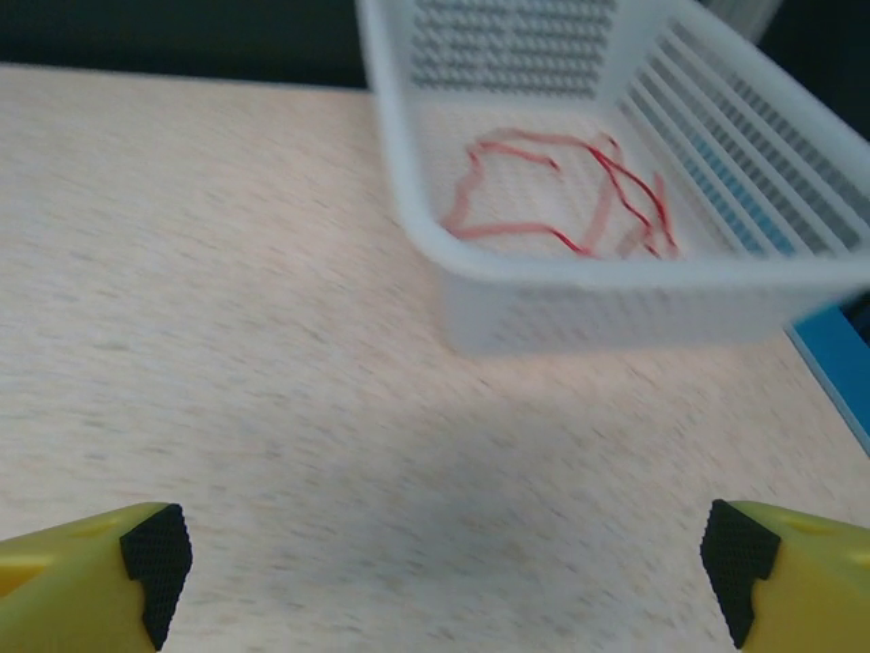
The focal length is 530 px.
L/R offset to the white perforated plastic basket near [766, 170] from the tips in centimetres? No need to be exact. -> right: 20 cm
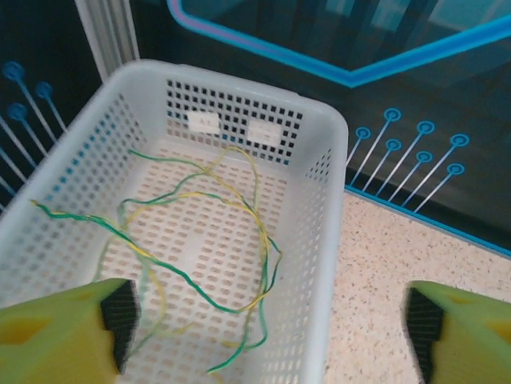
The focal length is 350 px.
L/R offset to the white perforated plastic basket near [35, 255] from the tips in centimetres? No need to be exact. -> left: 20 cm
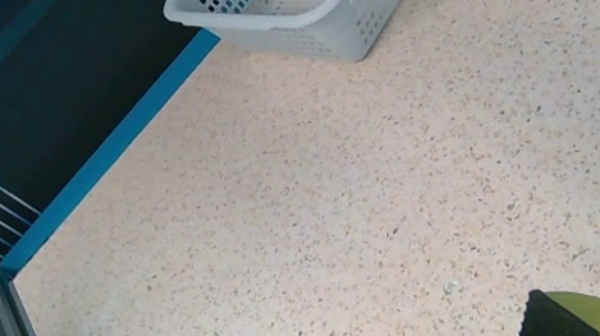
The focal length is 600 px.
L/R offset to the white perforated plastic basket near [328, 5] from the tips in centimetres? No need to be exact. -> right: 6 cm
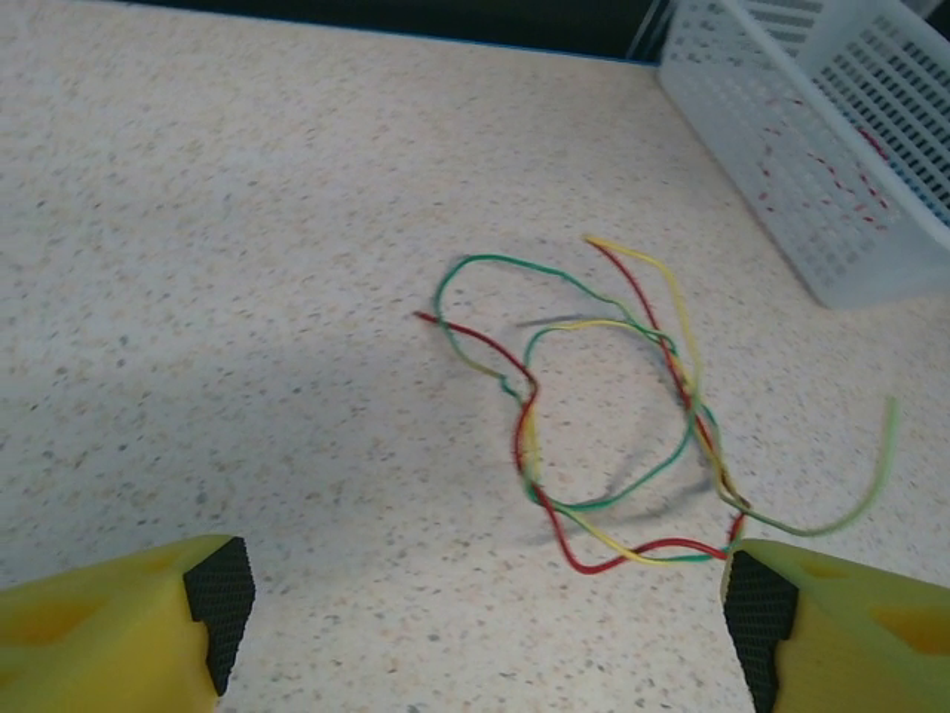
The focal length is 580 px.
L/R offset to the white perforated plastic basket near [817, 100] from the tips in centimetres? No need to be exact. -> right: 21 cm
